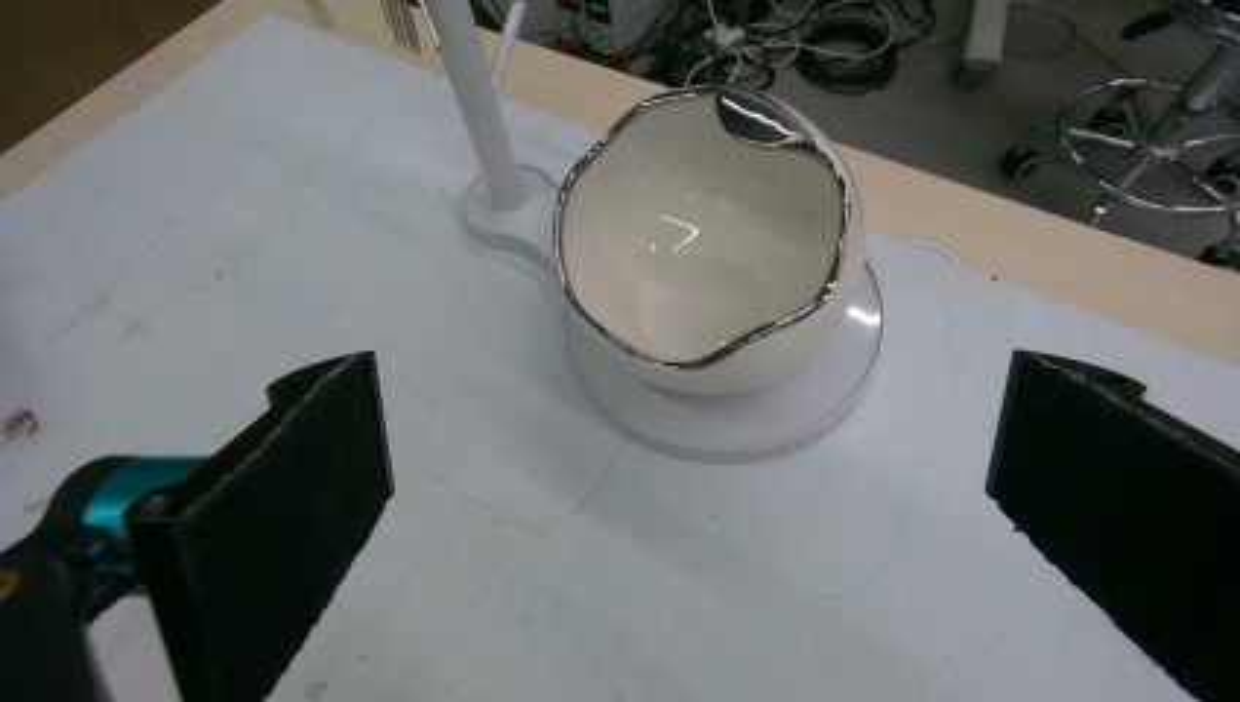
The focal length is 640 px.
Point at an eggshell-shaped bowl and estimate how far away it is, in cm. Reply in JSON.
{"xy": [712, 235], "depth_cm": 33.2}
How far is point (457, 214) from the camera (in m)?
0.396
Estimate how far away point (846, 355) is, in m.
0.316
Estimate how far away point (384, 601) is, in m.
0.285
